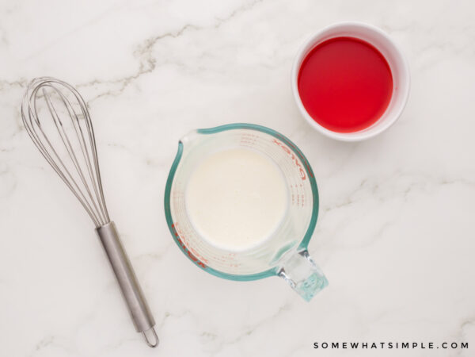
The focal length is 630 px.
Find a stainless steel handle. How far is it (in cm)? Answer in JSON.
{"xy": [127, 282], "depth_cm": 50.7}
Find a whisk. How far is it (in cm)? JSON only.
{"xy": [81, 177], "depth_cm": 51.9}
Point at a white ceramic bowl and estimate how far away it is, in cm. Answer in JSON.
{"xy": [388, 54], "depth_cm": 48.2}
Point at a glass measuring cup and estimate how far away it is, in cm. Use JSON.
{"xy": [290, 228], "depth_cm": 50.2}
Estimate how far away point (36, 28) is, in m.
0.518
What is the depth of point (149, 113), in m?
0.518
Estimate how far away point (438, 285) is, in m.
0.533
